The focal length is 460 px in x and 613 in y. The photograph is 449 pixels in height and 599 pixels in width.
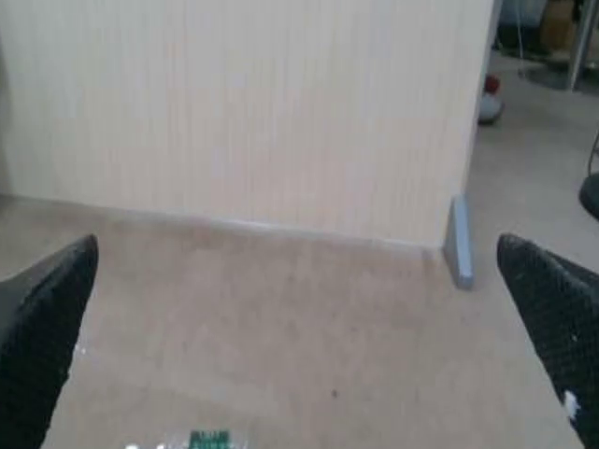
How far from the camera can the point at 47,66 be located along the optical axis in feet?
3.61

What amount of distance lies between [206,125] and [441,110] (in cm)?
54.6

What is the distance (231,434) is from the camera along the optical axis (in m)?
0.69

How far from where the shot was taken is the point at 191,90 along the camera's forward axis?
42.81 inches

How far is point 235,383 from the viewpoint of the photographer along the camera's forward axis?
2.550ft

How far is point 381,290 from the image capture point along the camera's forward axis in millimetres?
1032

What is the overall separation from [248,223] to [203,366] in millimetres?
447

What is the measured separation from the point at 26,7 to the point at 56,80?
0.460 feet

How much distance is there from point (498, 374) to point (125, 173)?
0.94 meters

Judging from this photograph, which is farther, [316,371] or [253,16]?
[253,16]

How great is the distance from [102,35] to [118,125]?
16.9 centimetres

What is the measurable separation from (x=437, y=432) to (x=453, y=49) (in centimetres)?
59.3

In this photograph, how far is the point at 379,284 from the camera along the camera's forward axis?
1051 millimetres

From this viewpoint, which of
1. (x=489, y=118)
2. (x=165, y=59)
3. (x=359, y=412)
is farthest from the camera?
(x=489, y=118)

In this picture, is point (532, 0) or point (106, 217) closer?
point (106, 217)

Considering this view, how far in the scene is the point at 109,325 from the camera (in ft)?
2.83

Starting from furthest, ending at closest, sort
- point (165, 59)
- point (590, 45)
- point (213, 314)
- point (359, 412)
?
point (590, 45)
point (165, 59)
point (213, 314)
point (359, 412)

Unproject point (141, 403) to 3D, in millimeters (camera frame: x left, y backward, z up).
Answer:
(263, -723, -223)

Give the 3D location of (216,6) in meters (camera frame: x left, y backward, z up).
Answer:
(0.188, -1.009, 0.364)

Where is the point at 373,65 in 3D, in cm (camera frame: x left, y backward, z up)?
(-15.7, -102.6, 26.0)

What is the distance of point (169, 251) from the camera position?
42.50 inches

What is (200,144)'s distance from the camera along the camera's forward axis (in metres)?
1.14

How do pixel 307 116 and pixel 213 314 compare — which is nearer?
pixel 213 314
